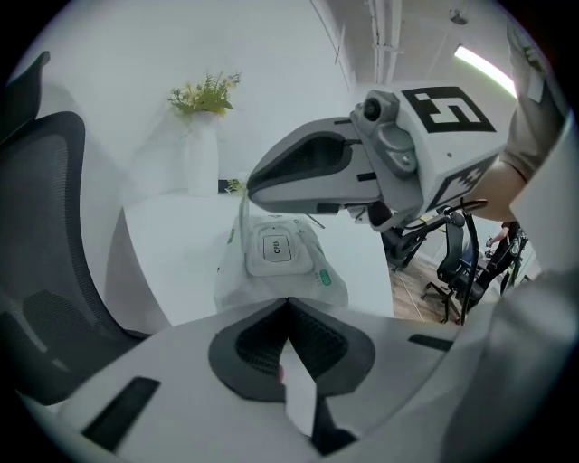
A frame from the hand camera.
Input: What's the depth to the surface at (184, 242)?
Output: 18.6 centimeters.
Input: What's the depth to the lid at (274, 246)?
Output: 15.3 centimeters.
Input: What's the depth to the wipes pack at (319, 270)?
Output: 13.9 centimeters.
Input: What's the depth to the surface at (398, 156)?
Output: 6.9 centimeters.
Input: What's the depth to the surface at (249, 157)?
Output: 58.8 centimeters.
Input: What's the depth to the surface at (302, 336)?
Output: 8.4 centimeters.
